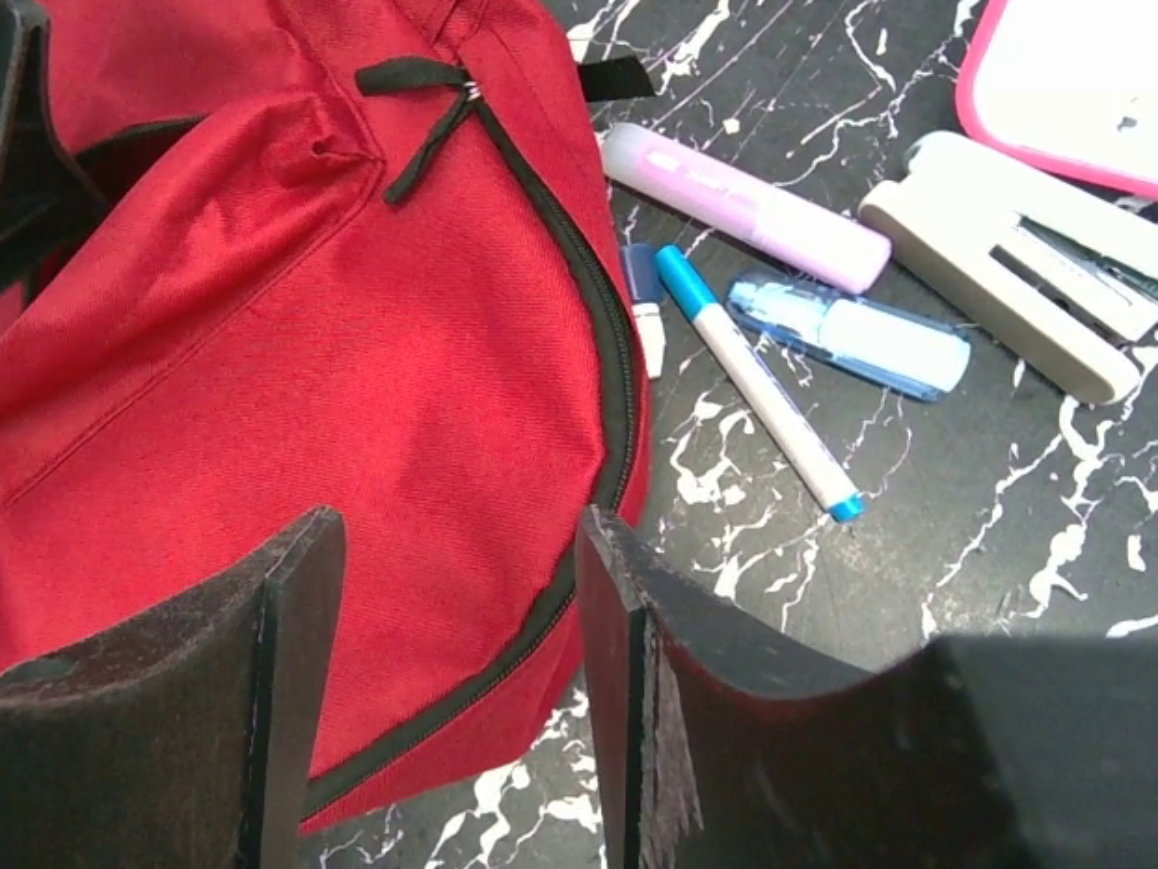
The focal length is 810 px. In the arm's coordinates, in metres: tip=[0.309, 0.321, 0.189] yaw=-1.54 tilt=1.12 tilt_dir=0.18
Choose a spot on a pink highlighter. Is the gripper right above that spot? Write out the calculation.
Pink highlighter: at (751, 209)
Going straight down, the gripper lands at: (605, 571)
Gap right in the image: about 0.064 m
Gap up in the image: about 0.131 m
Image right, in the arm's axes = (cos(yaw), sin(yaw)) = (cos(-1.54), sin(-1.54)) = (0.031, -1.000)
Image up, in the arm's axes = (-sin(yaw), cos(yaw)) = (1.000, 0.031)
Move = gap right * image right + gap up * image up = 0.064 * (0.031, -1.000) + 0.131 * (1.000, 0.031) = (0.133, -0.060) m
Goal = tip + move = (0.309, 0.321) + (0.133, -0.060) = (0.442, 0.261) m
Distance to move = sqrt(0.133^2 + (-0.060)^2) = 0.146 m
Lined up (within 0.02 m)? 0.146 >= 0.02, so no
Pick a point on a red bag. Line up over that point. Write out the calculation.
Red bag: at (296, 347)
Going straight down, the gripper lands at: (605, 571)
Gap right in the image: about -0.097 m
Gap up in the image: about 0.078 m
Image right, in the arm's axes = (cos(yaw), sin(yaw)) = (cos(-1.54), sin(-1.54)) = (0.031, -1.000)
Image up, in the arm's axes = (-sin(yaw), cos(yaw)) = (1.000, 0.031)
Move = gap right * image right + gap up * image up = -0.097 * (0.031, -1.000) + 0.078 * (1.000, 0.031) = (0.075, 0.099) m
Goal = tip + move = (0.309, 0.321) + (0.075, 0.099) = (0.384, 0.420) m
Distance to move = sqrt(0.075^2 + 0.099^2) = 0.124 m
Lined up to begin with (within 0.02 m)? 0.124 >= 0.02, so no
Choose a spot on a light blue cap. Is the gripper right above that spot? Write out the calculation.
Light blue cap: at (680, 278)
Going straight down, the gripper lands at: (605, 571)
Gap right in the image: about 0.035 m
Gap up in the image: about 0.110 m
Image right, in the arm's axes = (cos(yaw), sin(yaw)) = (cos(-1.54), sin(-1.54)) = (0.031, -1.000)
Image up, in the arm's axes = (-sin(yaw), cos(yaw)) = (1.000, 0.031)
Move = gap right * image right + gap up * image up = 0.035 * (0.031, -1.000) + 0.110 * (1.000, 0.031) = (0.111, -0.032) m
Goal = tip + move = (0.309, 0.321) + (0.111, -0.032) = (0.420, 0.289) m
Distance to move = sqrt(0.111^2 + (-0.032)^2) = 0.116 m
Lined up (within 0.02 m)? 0.116 >= 0.02, so no
